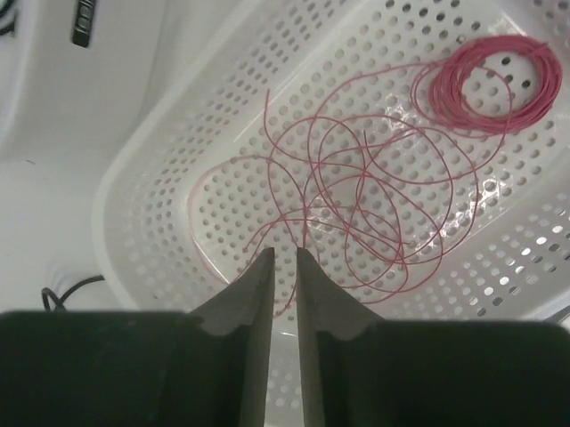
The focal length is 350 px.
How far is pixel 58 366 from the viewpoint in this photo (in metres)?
0.031

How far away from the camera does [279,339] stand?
31.9 centimetres

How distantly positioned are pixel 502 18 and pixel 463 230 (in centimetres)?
14.6

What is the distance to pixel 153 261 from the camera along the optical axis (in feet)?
0.929

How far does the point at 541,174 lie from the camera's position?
9.59 inches

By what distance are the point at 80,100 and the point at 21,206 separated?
0.214 m

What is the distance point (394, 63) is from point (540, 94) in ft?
0.318

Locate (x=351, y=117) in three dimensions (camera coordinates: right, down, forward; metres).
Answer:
(0.050, -0.077, 0.267)

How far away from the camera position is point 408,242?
0.909 feet

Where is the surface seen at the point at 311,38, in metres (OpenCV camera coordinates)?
(0.018, -0.131, 0.252)

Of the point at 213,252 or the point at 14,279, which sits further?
the point at 14,279

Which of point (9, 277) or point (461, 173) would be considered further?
point (9, 277)

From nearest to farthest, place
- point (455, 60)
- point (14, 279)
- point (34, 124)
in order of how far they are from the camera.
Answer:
point (34, 124) → point (455, 60) → point (14, 279)

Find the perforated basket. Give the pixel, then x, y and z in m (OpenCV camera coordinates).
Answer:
(142, 205), at (-0.112, -0.010, 0.272)

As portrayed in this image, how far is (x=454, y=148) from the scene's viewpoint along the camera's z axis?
10.01 inches

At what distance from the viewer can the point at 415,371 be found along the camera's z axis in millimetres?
31

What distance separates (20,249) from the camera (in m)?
0.381

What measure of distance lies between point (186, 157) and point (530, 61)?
25.5 cm
